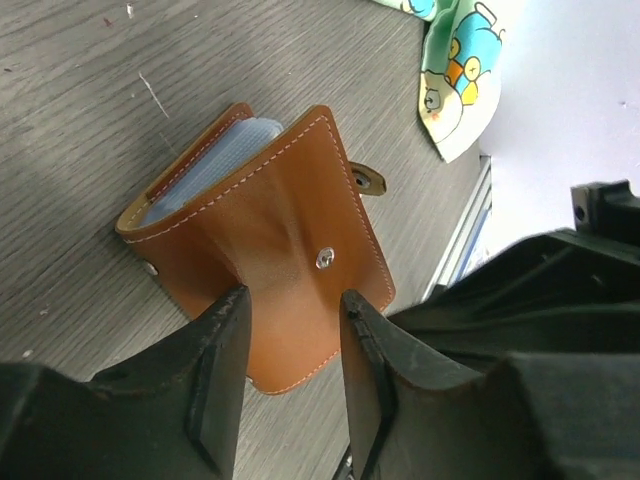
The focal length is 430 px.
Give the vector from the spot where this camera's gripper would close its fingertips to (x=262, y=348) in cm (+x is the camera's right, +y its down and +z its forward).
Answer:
(-1.3, 2.3, 1.6)

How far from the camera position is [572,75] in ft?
1.486

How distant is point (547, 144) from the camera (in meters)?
0.512

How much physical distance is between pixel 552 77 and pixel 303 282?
0.437 meters

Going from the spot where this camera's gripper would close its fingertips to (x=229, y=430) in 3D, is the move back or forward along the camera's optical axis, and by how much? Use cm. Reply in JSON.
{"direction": "back", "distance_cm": 4.3}

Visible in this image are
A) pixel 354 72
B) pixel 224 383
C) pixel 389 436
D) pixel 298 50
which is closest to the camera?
pixel 389 436

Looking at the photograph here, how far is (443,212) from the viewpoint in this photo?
42.6cm

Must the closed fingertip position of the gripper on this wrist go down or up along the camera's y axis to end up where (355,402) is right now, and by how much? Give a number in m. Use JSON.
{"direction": "down", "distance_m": 0.020}

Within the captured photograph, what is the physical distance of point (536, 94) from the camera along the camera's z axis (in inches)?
18.96

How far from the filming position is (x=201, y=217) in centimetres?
12.3

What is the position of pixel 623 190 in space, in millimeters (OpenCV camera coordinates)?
(110, -18, 162)

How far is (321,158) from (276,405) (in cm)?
14.0

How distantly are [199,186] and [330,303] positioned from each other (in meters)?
0.069

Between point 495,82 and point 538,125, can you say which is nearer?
point 495,82

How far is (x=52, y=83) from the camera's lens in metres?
0.109

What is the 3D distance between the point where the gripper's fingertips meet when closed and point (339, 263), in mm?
24

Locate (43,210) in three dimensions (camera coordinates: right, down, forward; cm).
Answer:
(-7.4, -0.8, 11.2)

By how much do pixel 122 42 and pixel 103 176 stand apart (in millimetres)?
40

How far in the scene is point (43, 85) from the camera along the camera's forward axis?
0.108m

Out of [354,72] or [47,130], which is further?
[354,72]

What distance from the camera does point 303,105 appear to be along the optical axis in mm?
206

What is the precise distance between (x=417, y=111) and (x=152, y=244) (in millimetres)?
260

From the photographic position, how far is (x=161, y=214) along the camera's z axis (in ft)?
0.431

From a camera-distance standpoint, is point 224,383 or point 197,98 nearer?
point 224,383

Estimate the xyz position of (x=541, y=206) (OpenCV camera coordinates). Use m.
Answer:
(0.285, -0.043, 0.569)

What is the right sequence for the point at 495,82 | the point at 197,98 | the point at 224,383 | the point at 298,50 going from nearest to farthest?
the point at 224,383 < the point at 197,98 < the point at 298,50 < the point at 495,82
